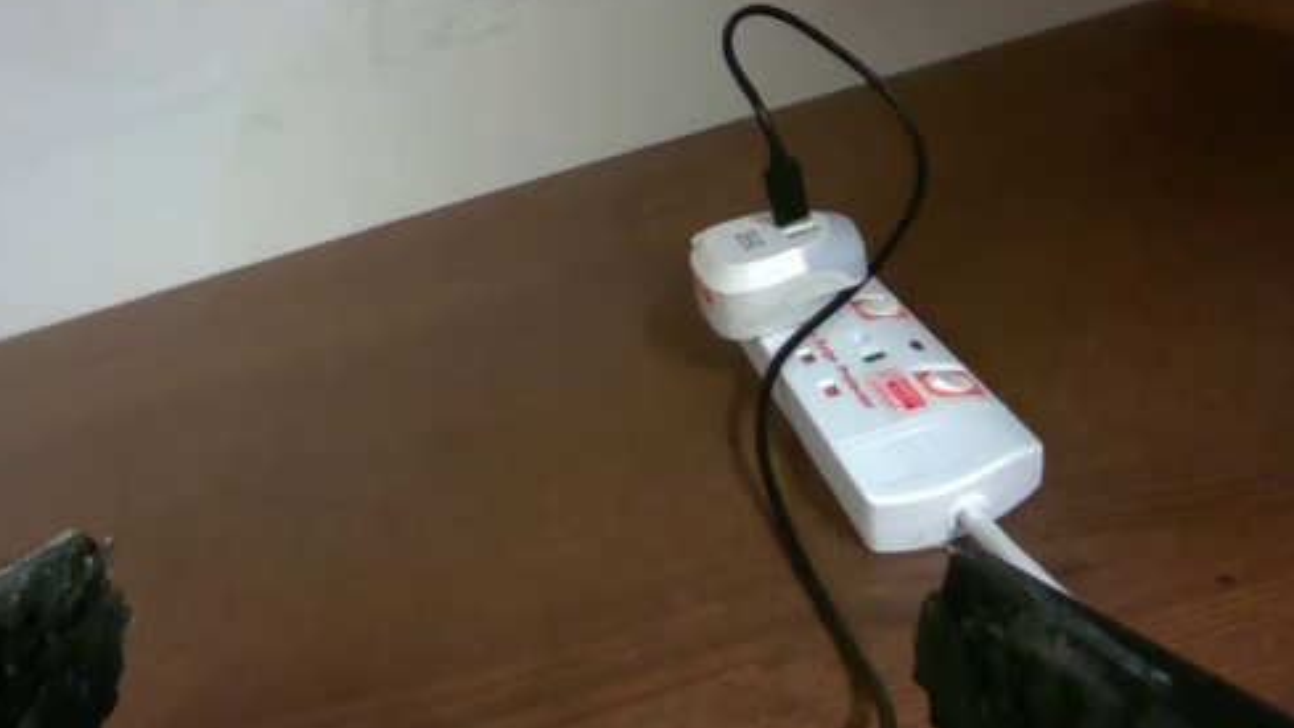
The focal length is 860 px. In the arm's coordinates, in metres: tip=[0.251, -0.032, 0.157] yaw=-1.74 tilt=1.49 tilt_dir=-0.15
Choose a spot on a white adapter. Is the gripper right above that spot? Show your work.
White adapter: pixel (768, 271)
Spot straight below the gripper: below the picture
Error right in the picture ~ 0.069 m
Error up in the picture ~ 0.242 m
Picture right, in the arm's axes = (cos(yaw), sin(yaw)) = (cos(-1.74), sin(-1.74)) = (-0.168, -0.986)
Picture up, in the arm's axes = (-sin(yaw), cos(yaw)) = (0.986, -0.168)
Move = error right * picture right + error up * picture up = 0.069 * (-0.168, -0.986) + 0.242 * (0.986, -0.168) = (0.227, -0.109) m
Goal = tip + move = (0.251, -0.032) + (0.227, -0.109) = (0.478, -0.141) m
Distance to move = sqrt(0.227**2 + (-0.109)**2) = 0.252 m
Lined up (within 0.02 m)? 0.252 >= 0.02, so no
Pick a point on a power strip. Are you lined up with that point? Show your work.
Power strip: pixel (927, 456)
Spot straight below the gripper: below the picture
Error right in the picture ~ 0.098 m
Error up in the picture ~ 0.155 m
Picture right, in the arm's axes = (cos(yaw), sin(yaw)) = (cos(-1.74), sin(-1.74)) = (-0.168, -0.986)
Picture up, in the arm's axes = (-sin(yaw), cos(yaw)) = (0.986, -0.168)
Move = error right * picture right + error up * picture up = 0.098 * (-0.168, -0.986) + 0.155 * (0.986, -0.168) = (0.136, -0.123) m
Goal = tip + move = (0.251, -0.032) + (0.136, -0.123) = (0.387, -0.155) m
Distance to move = sqrt(0.136**2 + (-0.123)**2) = 0.183 m
Lined up (within 0.02 m)? 0.183 >= 0.02, so no
